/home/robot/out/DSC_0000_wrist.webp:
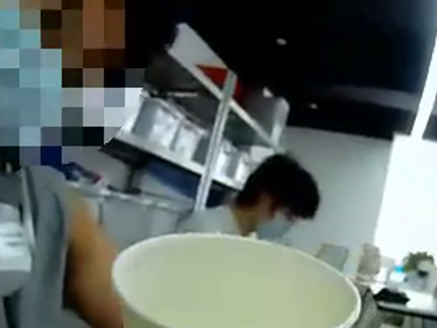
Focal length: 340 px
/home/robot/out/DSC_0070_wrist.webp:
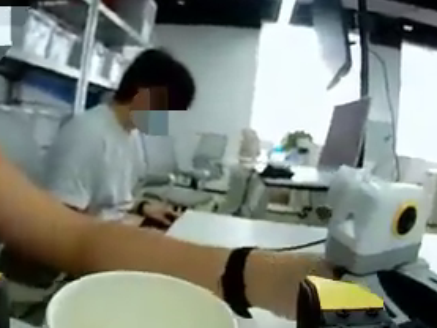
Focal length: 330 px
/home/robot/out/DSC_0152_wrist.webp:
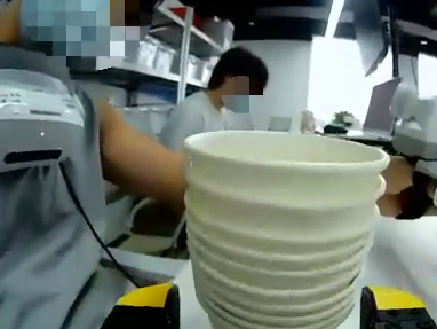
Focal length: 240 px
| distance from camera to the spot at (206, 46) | 2.88 m |
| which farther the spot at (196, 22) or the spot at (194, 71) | The spot at (196, 22) |
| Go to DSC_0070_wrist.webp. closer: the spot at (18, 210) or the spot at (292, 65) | The spot at (18, 210) |
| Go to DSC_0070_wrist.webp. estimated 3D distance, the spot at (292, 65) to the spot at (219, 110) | 1.34 m |
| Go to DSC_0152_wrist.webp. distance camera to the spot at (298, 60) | 4.55 m |
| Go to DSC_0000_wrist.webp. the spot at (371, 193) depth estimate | 4.68 m |
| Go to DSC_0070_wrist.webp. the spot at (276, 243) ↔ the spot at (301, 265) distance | 0.39 m |
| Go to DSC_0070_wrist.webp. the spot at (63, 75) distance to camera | 2.00 m |
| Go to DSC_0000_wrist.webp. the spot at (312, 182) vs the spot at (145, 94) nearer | The spot at (312, 182) |
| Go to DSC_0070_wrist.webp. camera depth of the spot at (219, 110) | 5.08 m |
